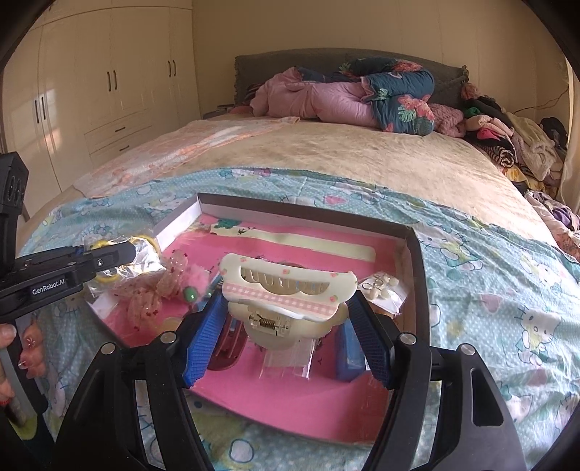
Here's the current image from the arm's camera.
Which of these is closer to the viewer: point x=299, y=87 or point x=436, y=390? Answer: point x=436, y=390
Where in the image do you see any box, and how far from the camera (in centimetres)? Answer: x=417, y=268, 19.1 cm
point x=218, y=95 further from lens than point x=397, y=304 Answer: Yes
